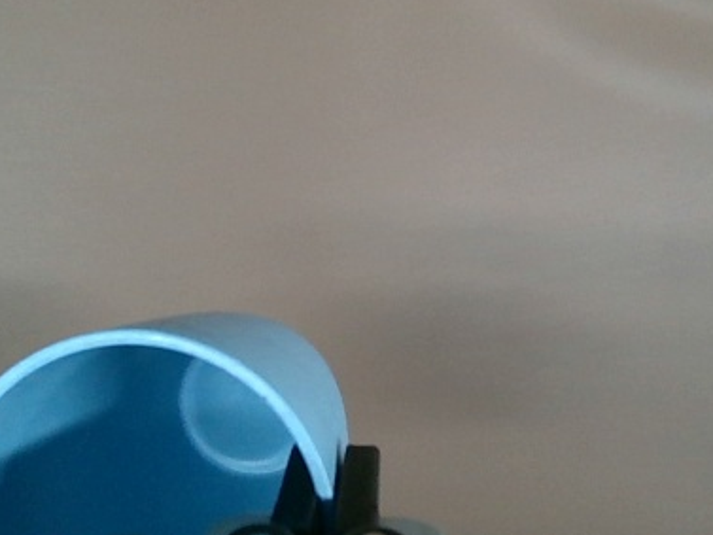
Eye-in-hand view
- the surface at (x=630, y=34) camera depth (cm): 46.4
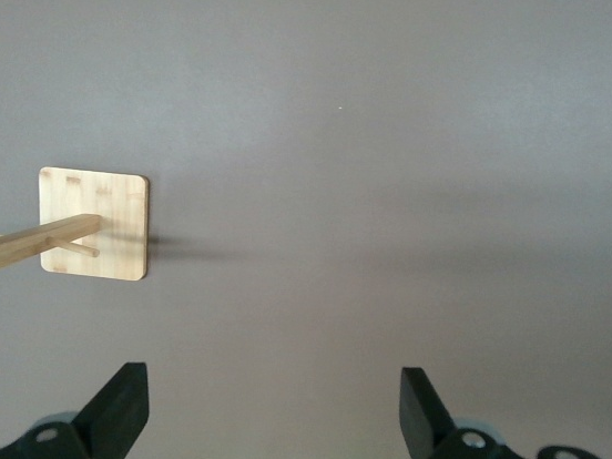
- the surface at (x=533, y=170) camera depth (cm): 61.7
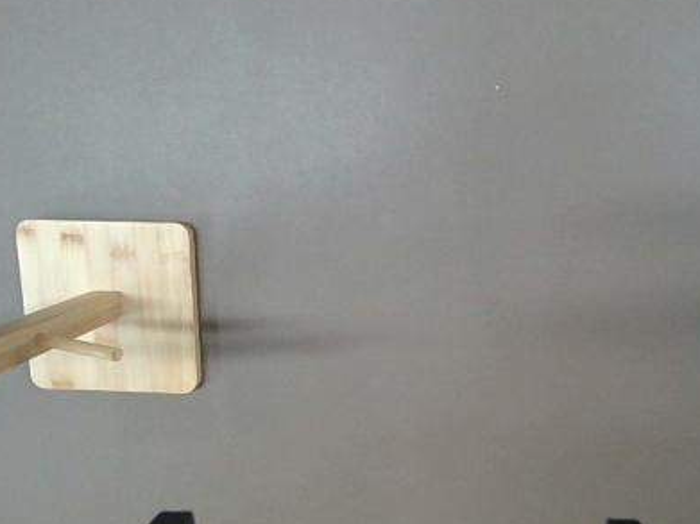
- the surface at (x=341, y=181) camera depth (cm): 63.3
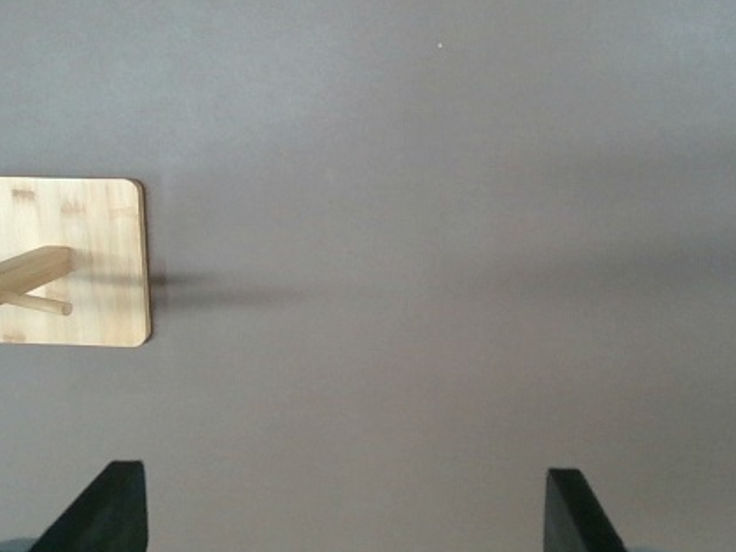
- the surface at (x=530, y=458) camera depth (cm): 67.5
